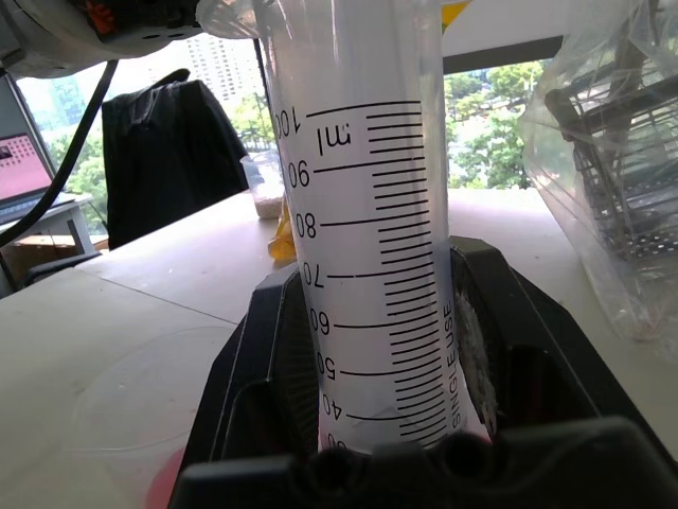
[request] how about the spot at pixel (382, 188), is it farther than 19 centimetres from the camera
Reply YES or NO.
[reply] NO
